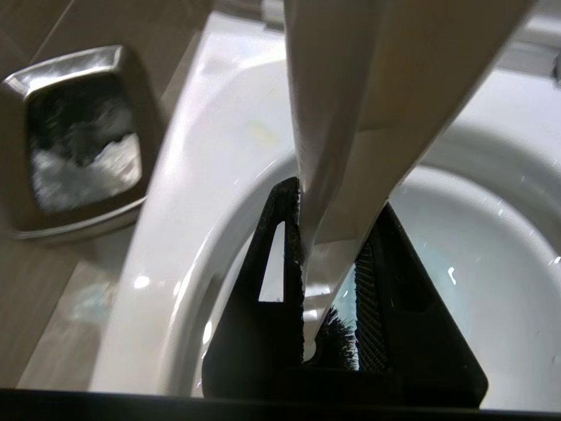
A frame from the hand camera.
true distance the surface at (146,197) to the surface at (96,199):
21.8 centimetres
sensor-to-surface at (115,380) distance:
21.5 centimetres
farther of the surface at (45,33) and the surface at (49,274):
The surface at (49,274)
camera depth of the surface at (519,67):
26.0 centimetres
